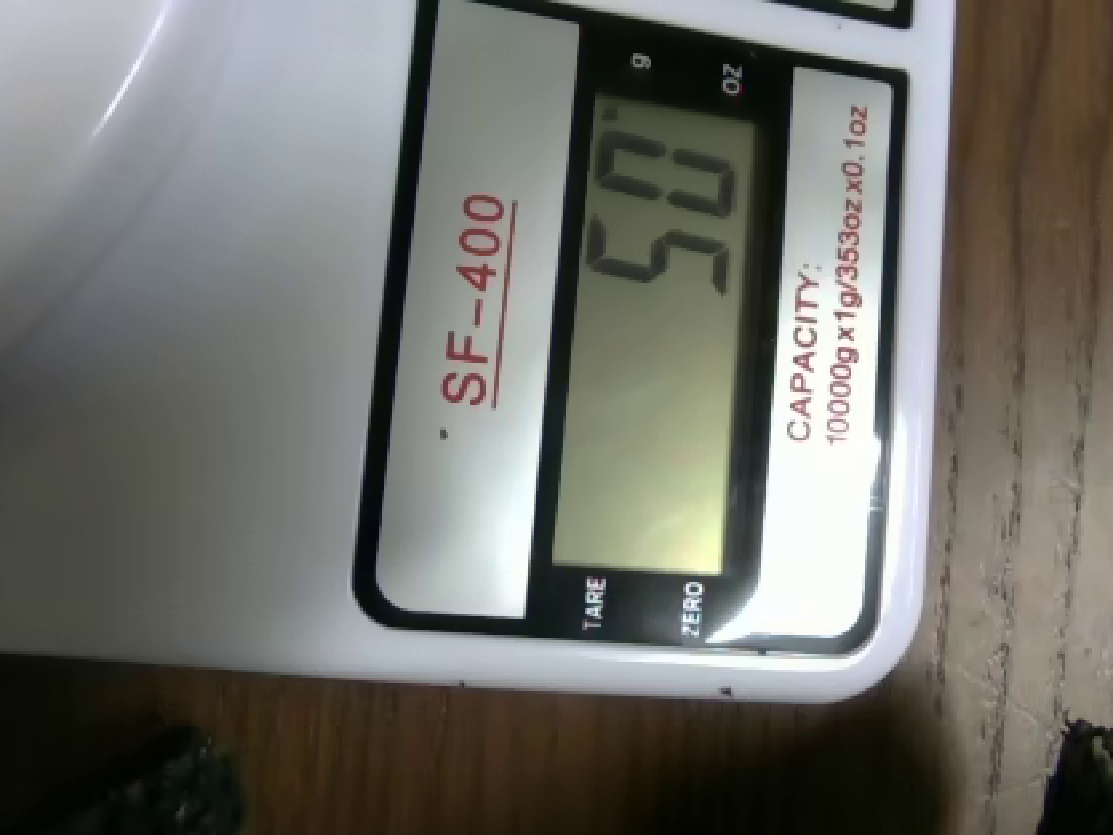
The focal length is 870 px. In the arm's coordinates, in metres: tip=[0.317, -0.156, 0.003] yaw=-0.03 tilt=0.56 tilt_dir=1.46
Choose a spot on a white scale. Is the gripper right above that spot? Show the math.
White scale: at (366, 321)
Where the gripper would land: (637, 760)
Error right in the picture ≈ -0.029 m
Error up in the picture ≈ 0.049 m
Picture right, in the arm's axes = (cos(yaw), sin(yaw)) = (cos(-0.03), sin(-0.03)) = (1.000, -0.030)
Picture up, in the arm's axes = (-sin(yaw), cos(yaw)) = (0.030, 1.000)
Move = error right · picture right + error up · picture up = -0.029 · (1.000, -0.030) + 0.049 · (0.030, 1.000) = (-0.028, 0.050) m
New position = tip + move = (0.317, -0.156) + (-0.028, 0.050) = (0.289, -0.106) m
Length of the move = √((-0.028)² + 0.050²) = 0.057 m
Lined up (within 0.02 m)? 0.057 ≥ 0.02, so no
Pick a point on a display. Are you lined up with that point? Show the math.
Display: at (671, 190)
Where the gripper would land: (637, 760)
Error right in the picture ≈ 0.002 m
Error up in the picture ≈ 0.066 m
Picture right, in the arm's axes = (cos(yaw), sin(yaw)) = (cos(-0.03), sin(-0.03)) = (1.000, -0.030)
Picture up, in the arm's axes = (-sin(yaw), cos(yaw)) = (0.030, 1.000)
Move = error right · picture right + error up · picture up = 0.002 · (1.000, -0.030) + 0.066 · (0.030, 1.000) = (0.004, 0.066) m
New position = tip + move = (0.317, -0.156) + (0.004, 0.066) = (0.321, -0.090) m
Length of the move = √(0.004² + 0.066²) = 0.066 m
Lined up (within 0.02 m)? 0.066 ≥ 0.02, so no
